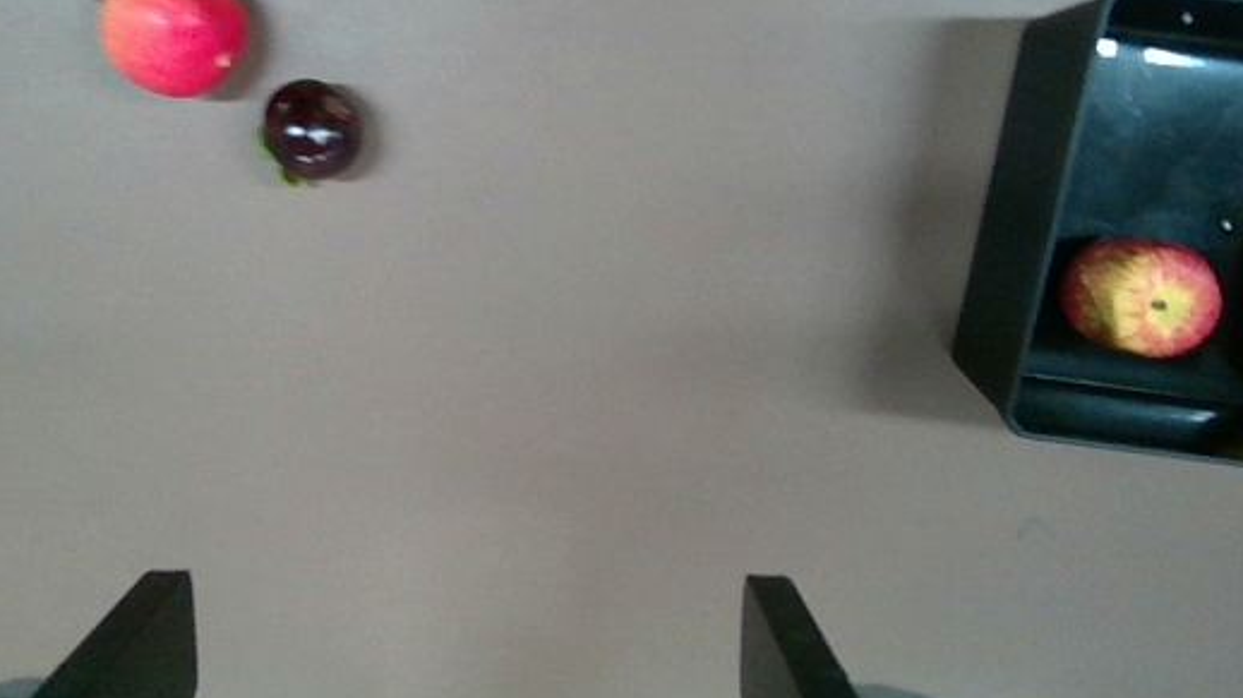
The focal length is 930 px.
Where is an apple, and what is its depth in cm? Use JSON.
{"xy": [1143, 298], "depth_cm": 52.0}
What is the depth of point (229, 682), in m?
0.670
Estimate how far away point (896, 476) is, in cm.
61.6
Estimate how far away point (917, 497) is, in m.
0.618
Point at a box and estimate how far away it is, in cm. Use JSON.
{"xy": [1035, 238], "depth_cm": 50.0}
